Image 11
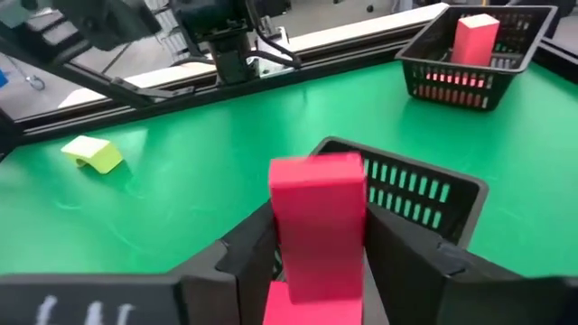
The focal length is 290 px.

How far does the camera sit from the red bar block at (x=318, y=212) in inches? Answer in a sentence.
Looking through the camera, the red bar block at (x=318, y=212) is about 3.7 inches away.

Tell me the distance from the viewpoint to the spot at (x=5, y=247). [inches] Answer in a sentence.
From the lens, the spot at (x=5, y=247) is about 11.2 inches away.

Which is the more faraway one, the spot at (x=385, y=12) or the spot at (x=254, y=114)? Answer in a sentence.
In terms of distance to the camera, between the spot at (x=385, y=12) and the spot at (x=254, y=114) the larger belongs to the spot at (x=385, y=12).

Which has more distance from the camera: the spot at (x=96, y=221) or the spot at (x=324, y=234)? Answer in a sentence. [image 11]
Seen from the camera, of the spot at (x=324, y=234) and the spot at (x=96, y=221) the further one is the spot at (x=96, y=221).

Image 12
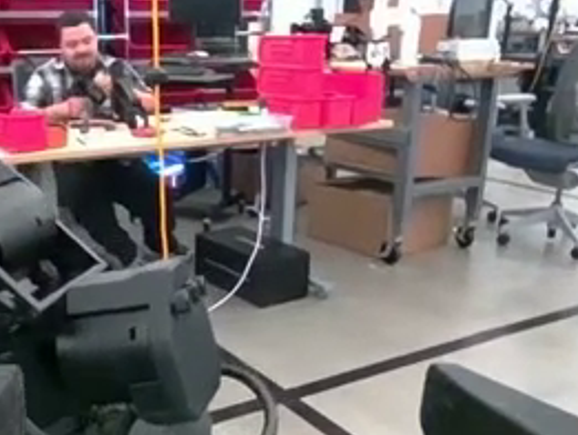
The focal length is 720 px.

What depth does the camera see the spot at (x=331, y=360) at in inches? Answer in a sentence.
In this image, the depth of the spot at (x=331, y=360) is roughly 105.6 inches.

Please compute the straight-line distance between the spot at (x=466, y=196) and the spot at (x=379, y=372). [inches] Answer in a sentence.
The spot at (x=379, y=372) lies at a distance from the spot at (x=466, y=196) of about 67.0 inches.

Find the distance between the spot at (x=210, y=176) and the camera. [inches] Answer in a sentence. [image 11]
The camera is separated from the spot at (x=210, y=176) by 12.0 inches.

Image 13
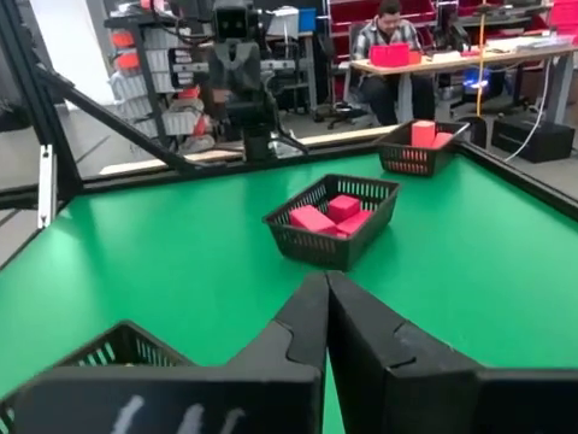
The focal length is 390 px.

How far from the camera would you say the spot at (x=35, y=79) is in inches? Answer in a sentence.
The camera sees the spot at (x=35, y=79) at a depth of 24.8 inches.

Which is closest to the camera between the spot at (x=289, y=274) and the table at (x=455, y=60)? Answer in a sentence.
Checking the spot at (x=289, y=274) against the table at (x=455, y=60), the one with less depth is the spot at (x=289, y=274).

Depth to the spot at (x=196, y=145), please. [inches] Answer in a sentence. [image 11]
Measured from the camera, the spot at (x=196, y=145) is 13.8 inches away.

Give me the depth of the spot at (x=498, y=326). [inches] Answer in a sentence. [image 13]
The spot at (x=498, y=326) sits 12.9 inches from the camera.

